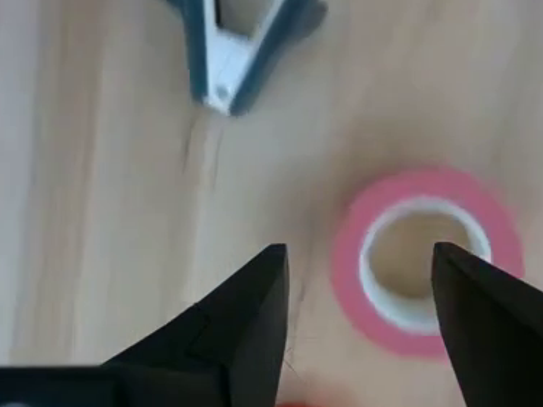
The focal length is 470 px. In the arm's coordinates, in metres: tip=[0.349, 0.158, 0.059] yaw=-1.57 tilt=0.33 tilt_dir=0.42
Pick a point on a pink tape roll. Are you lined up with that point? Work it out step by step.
Pink tape roll: pixel (394, 319)
Going straight down, the gripper lands at: (379, 237)
Error right in the picture ≈ 0.005 m
Error up in the picture ≈ -0.027 m
Picture right, in the arm's axes = (cos(yaw), sin(yaw)) = (cos(-1.57), sin(-1.57)) = (0.001, -1.000)
Picture up, in the arm's axes = (-sin(yaw), cos(yaw)) = (1.000, 0.001)
Move = error right × picture right + error up × picture up = 0.005 × (0.001, -1.000) + (-0.027) × (1.000, 0.001) = (-0.027, -0.005) m
Goal = tip + move = (0.349, 0.158) + (-0.027, -0.005) = (0.322, 0.153) m
Length of the move = √((-0.027)² + (-0.005)²) = 0.027 m
Lined up (within 0.02 m)? 0.027 ≥ 0.02, so no
